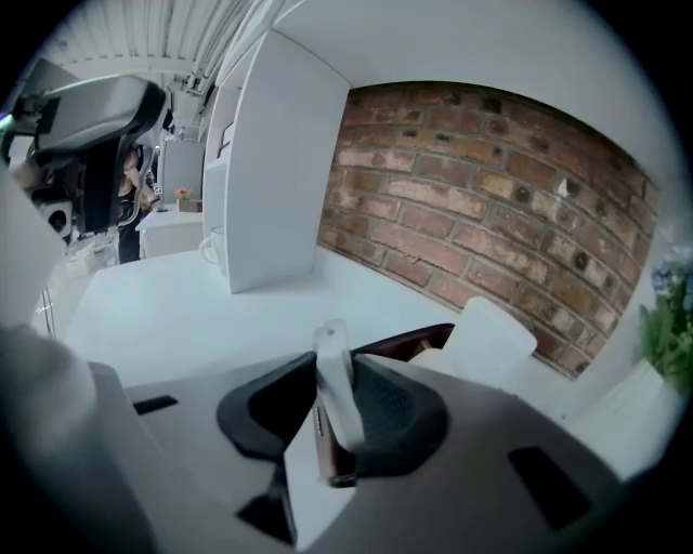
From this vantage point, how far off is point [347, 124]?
roughly 0.372 metres
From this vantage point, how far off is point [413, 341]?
roughly 0.138 metres
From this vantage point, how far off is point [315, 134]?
roughly 0.277 metres
